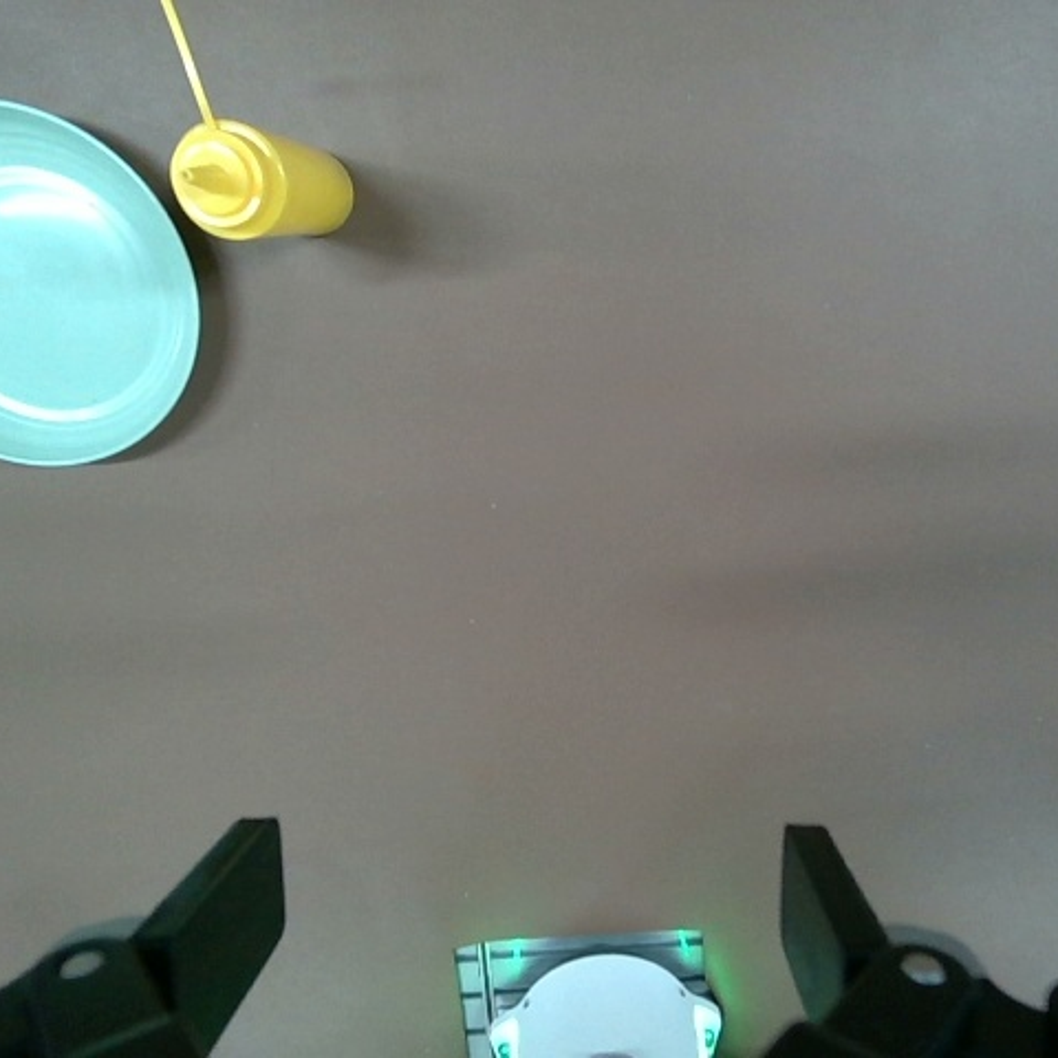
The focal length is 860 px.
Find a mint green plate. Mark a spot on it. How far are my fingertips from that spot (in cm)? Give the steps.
Where the fingertips would meet: at (539, 843), depth ≈ 16.4 cm
Mint green plate: at (40, 274), depth ≈ 49.2 cm
Forward = object depth − fingertip depth = 49.2 − 16.4 = 32.8 cm
Right of the fingertips ≈ -31.2 cm
Down from the fingertips ≈ -21.0 cm
Total distance = √(forward² + right² + down²) = √(32.8² + (-31.2)² + (-21.0)²) = 49.9 cm
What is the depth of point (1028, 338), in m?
0.54
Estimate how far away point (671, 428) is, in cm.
54.5
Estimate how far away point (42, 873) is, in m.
0.63
